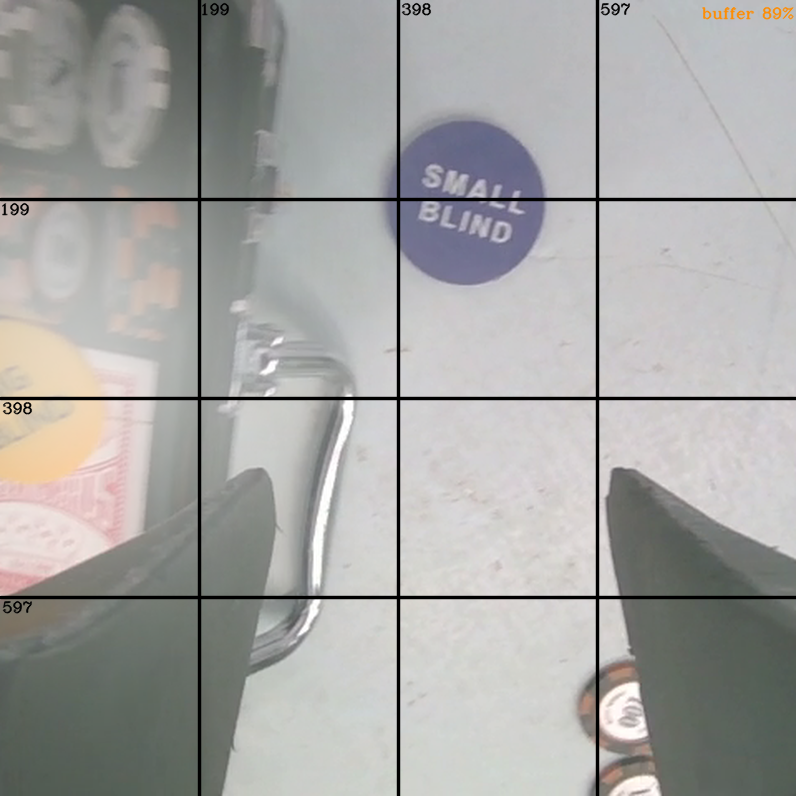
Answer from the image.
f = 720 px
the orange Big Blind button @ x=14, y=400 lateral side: Left
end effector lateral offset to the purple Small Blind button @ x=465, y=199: Right: 8 millimeters
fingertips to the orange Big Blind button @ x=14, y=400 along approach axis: 46 millimeters
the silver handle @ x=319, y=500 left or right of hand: Left
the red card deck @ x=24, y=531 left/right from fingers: Left: 127 millimeters
